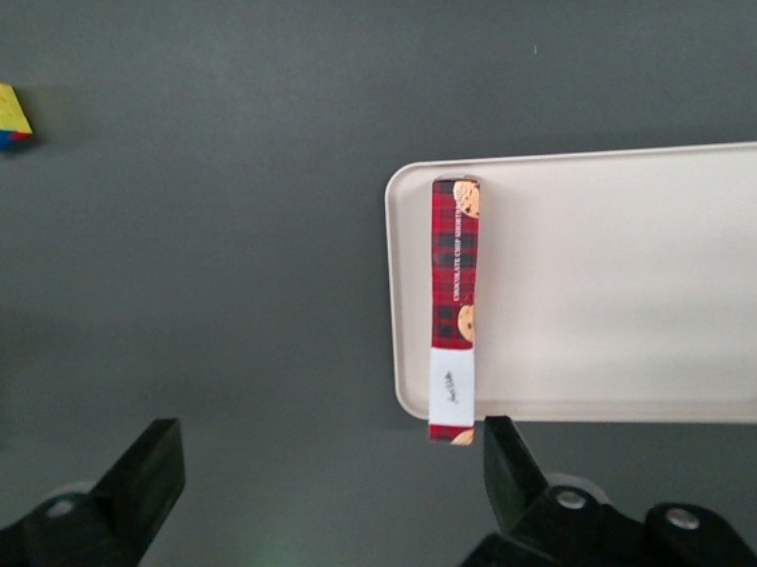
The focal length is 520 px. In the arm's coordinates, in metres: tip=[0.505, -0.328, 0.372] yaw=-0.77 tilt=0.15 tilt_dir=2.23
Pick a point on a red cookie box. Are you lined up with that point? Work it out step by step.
Red cookie box: at (455, 309)
Spot straight below the gripper: (407, 253)
Gap right in the picture ≈ 0.046 m
Gap up in the picture ≈ -0.035 m
Picture right, in the arm's axes = (cos(yaw), sin(yaw)) = (cos(-0.77), sin(-0.77)) = (0.718, -0.696)
Picture up, in the arm's axes = (-sin(yaw), cos(yaw)) = (0.696, 0.718)
Move = gap right × picture right + gap up × picture up = 0.046 × (0.718, -0.696) + (-0.035) × (0.696, 0.718) = (0.009, -0.057) m
Goal = tip + move = (0.505, -0.328) + (0.009, -0.057) = (0.514, -0.385) m
Distance to move = √(0.009² + (-0.057)²) = 0.058 m
Lined up (within 0.02 m)? 0.058 ≥ 0.02, so no
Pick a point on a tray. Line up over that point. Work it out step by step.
Tray: at (631, 286)
Spot straight below the gripper: (407, 253)
Gap right in the picture ≈ 0.213 m
Gap up in the picture ≈ -0.029 m
Picture right, in the arm's axes = (cos(yaw), sin(yaw)) = (cos(-0.77), sin(-0.77)) = (0.718, -0.696)
Picture up, in the arm's axes = (-sin(yaw), cos(yaw)) = (0.696, 0.718)
Move = gap right × picture right + gap up × picture up = 0.213 × (0.718, -0.696) + (-0.029) × (0.696, 0.718) = (0.133, -0.169) m
Goal = tip + move = (0.505, -0.328) + (0.133, -0.169) = (0.638, -0.497) m
Distance to move = √(0.133² + (-0.169)²) = 0.215 m
Lined up to begin with (within 0.02 m)? 0.215 ≥ 0.02, so no
